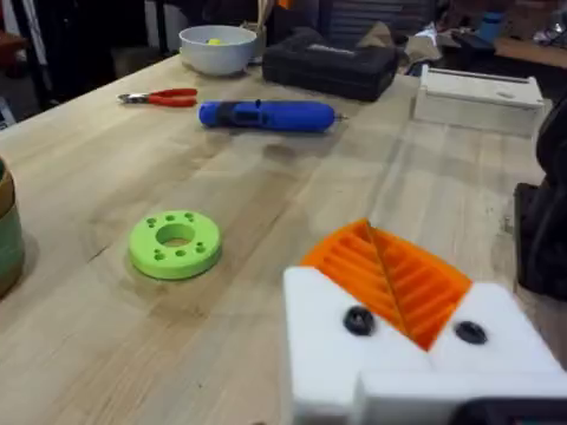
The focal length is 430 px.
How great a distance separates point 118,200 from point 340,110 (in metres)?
0.426

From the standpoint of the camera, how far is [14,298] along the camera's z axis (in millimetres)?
365

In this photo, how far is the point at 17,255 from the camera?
0.366 m

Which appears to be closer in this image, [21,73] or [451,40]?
[451,40]

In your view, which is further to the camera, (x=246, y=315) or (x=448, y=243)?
(x=448, y=243)

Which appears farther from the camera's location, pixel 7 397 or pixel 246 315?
pixel 246 315

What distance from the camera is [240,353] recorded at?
1.102ft

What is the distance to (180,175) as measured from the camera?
54.9cm

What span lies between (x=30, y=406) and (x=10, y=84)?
1771 millimetres

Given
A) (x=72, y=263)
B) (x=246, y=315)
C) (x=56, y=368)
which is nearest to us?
(x=56, y=368)

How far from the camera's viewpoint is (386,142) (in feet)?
2.172

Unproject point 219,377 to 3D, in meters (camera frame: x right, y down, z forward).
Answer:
(-0.048, 0.123, 0.318)

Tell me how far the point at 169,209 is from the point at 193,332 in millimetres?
180

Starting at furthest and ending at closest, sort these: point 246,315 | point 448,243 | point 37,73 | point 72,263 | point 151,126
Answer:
point 37,73 > point 151,126 > point 448,243 > point 72,263 > point 246,315

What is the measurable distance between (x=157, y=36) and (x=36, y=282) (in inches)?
80.94

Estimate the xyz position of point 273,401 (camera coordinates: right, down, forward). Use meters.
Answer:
(-0.007, 0.135, 0.305)

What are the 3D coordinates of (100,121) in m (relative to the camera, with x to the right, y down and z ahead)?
(-0.288, -0.145, 0.669)

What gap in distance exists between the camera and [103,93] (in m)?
0.763

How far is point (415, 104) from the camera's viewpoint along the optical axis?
2.419 ft

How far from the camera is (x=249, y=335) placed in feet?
1.150

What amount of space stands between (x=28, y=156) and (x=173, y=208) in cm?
24.0

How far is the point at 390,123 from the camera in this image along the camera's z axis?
2.368 feet

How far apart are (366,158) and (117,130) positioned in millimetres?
374
